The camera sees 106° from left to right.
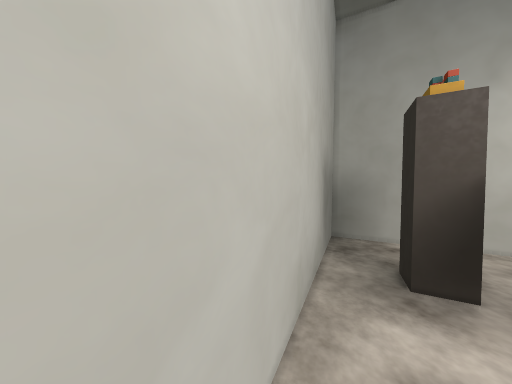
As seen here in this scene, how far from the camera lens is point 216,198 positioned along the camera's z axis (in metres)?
0.314

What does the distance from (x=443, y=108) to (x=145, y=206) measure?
56.35 inches

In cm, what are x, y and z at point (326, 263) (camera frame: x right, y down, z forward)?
(53.9, 54.7, 147.3)

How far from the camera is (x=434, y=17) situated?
1.881 m

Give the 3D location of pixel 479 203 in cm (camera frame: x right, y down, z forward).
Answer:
(110.5, 5.7, 95.2)

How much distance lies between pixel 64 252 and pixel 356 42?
2.966 meters

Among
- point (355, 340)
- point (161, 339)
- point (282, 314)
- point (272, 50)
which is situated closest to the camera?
point (161, 339)

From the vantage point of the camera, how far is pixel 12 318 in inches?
4.94

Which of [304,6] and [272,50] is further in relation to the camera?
[304,6]

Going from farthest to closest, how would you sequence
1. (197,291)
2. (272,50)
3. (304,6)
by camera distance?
1. (304,6)
2. (272,50)
3. (197,291)

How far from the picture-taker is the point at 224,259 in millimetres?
338

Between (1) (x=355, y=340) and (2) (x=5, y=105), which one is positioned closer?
(2) (x=5, y=105)

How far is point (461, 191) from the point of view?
0.980m

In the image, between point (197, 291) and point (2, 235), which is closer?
point (2, 235)

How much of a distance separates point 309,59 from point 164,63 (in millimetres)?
969

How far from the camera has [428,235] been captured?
104.0 cm

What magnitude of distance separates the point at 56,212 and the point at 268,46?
1.814 feet

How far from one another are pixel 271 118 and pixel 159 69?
0.346m

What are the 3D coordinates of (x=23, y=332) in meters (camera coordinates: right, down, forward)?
(-0.157, 0.095, 0.130)

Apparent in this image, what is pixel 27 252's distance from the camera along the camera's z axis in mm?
131

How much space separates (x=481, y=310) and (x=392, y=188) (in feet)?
4.381

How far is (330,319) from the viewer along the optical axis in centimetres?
84.2

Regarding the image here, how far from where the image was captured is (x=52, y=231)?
0.141 meters
